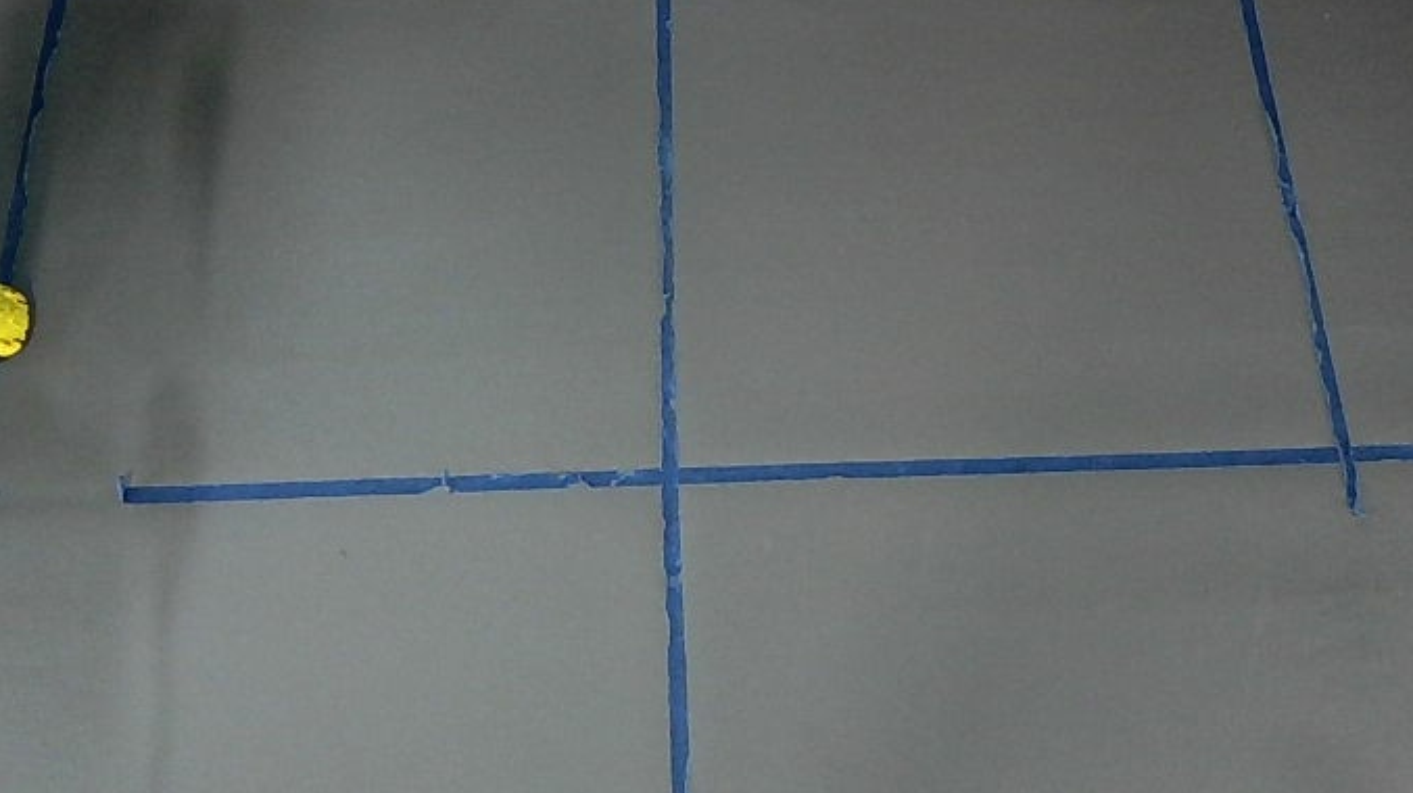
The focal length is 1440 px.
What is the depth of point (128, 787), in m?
0.753
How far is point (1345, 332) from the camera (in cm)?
88.9
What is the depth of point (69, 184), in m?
0.892
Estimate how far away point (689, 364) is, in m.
0.865
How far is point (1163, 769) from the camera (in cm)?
77.8
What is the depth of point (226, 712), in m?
0.772
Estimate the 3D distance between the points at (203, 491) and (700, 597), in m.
0.288
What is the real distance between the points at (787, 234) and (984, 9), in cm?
21.9
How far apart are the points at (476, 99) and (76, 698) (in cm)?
42.0
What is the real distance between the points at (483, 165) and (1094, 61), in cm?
40.9
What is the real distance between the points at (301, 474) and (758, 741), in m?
0.299
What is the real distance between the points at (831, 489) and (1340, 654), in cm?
30.0
